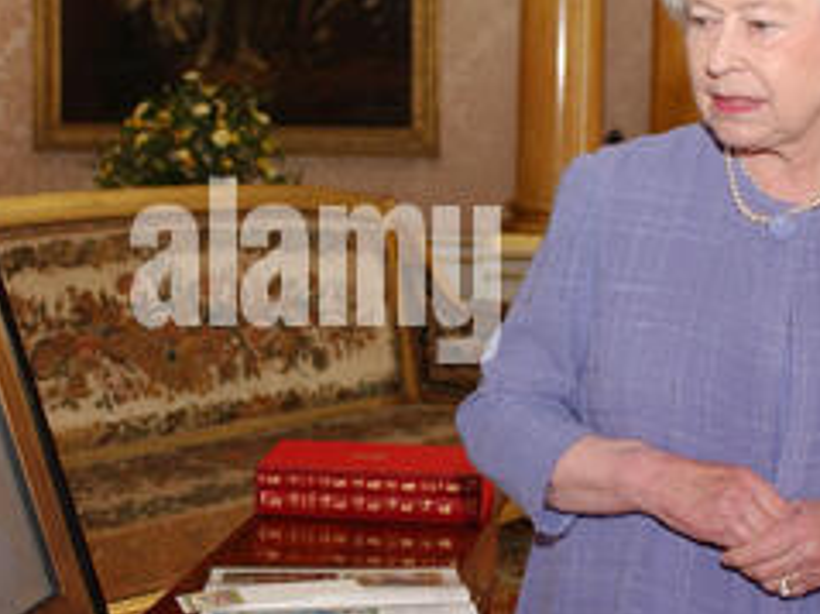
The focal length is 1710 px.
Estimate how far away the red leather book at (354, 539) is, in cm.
263.7
